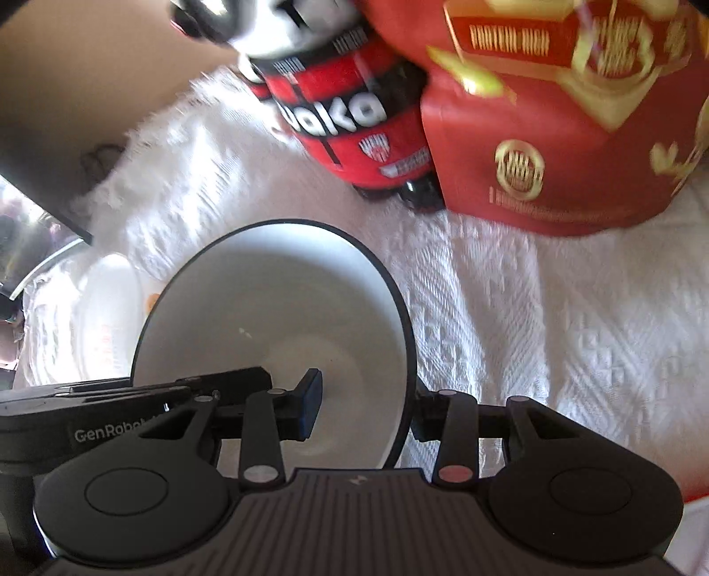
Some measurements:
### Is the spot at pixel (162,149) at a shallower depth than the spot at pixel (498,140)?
nope

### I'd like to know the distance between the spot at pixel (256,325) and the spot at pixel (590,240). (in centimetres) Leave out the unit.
22.0

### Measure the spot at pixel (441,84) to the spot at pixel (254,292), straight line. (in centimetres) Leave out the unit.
13.1

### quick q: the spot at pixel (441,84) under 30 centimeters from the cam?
yep

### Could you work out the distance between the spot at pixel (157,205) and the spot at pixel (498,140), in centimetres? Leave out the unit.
34.6

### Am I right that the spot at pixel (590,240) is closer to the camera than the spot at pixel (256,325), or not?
nope

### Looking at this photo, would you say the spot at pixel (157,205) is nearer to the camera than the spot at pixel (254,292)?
nope

